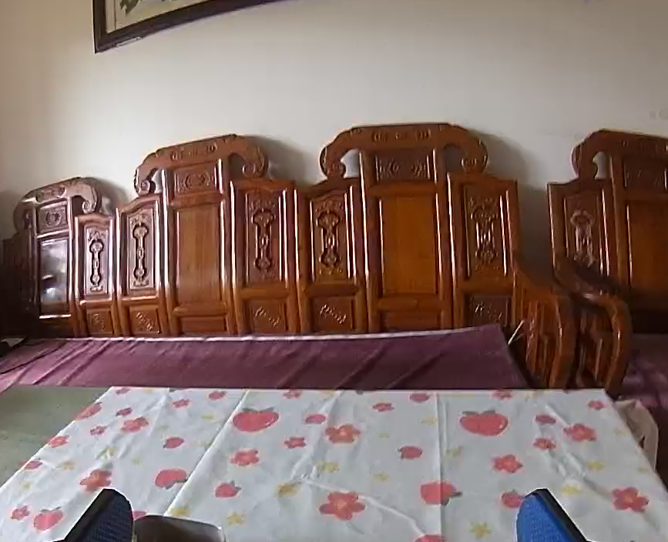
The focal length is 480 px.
Q1. Does the gap between the lens and point [505, 224] exceed 1m?
Options: No | Yes
A1. Yes

Q2. which is nearer, point [184, 212] or point [11, 533]
Options: point [11, 533] | point [184, 212]
A2. point [11, 533]

Q3. If you measured from the camera, would point [577, 312] or point [403, 432] be closer?
Options: point [577, 312] | point [403, 432]
A3. point [403, 432]

Q4. What's the camera depth reading for point [28, 11]?
Options: 1.6m | 0.8m
A4. 1.6m

